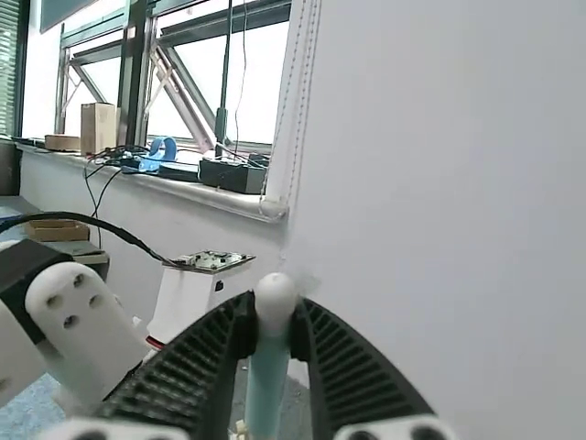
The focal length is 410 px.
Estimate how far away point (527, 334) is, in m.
0.425
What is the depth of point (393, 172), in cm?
52.7
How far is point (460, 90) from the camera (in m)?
0.469
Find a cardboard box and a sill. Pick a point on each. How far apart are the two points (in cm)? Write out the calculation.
Cardboard box: pixel (99, 128), depth ≈ 117.7 cm
Sill: pixel (176, 192), depth ≈ 83.3 cm
Difference across the image ≈ 38.0 cm
Depth difference = 117.7 − 83.3 = 34.4 cm
Distance = √(difference across the image² + depth difference²) = √(38.0² + 34.4²) = 51.3 cm
